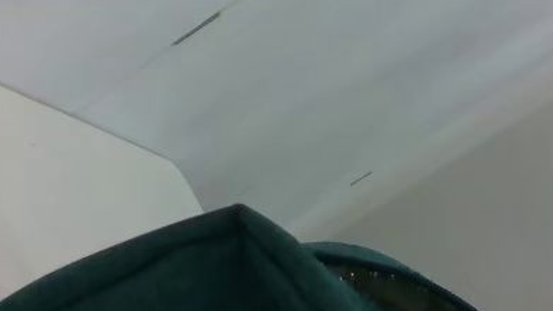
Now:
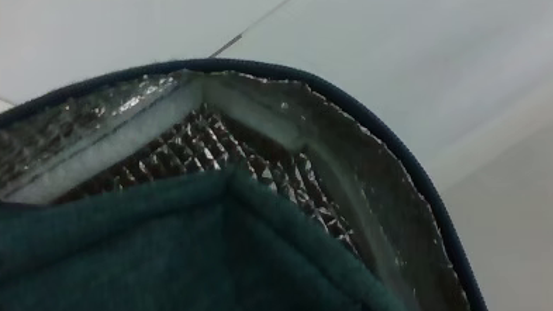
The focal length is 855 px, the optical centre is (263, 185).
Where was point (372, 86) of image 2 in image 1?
[350, 72]
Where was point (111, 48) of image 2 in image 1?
[84, 22]
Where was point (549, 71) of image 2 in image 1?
[527, 63]
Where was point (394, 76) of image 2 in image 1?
[372, 63]
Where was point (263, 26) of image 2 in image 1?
[241, 5]
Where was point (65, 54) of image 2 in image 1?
[36, 26]
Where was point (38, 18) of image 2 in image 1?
out of view
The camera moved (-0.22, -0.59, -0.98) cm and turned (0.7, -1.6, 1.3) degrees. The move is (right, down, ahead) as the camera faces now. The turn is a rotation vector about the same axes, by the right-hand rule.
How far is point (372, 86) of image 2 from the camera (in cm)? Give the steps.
Match in image 1: (350, 72)
Lens distortion: small
Without the rotation = (350, 72) rotated by (-0.7, 1.6, -1.3) degrees = (372, 80)
Disparity in y = 80 - 86 = -6 px, too small to triangulate
Depth by eye ≈ 93.2 cm
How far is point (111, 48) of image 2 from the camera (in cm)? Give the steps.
Match in image 1: (84, 22)
Lens distortion: small
Without the rotation = (84, 22) rotated by (-0.7, 1.6, -1.3) degrees = (106, 37)
Disparity in y = 37 - 48 = -11 px
Pixels from centre = 37 - 185 = -148 px
Depth = (focal length × move down - pixels from centre × move ahead) / disparity = (855 × (-0.59) - (-148) × (-0.98)) / (-11) = (-504.45 - 145.04) / (-11) = -649.49 / (-11) = 59.0 cm
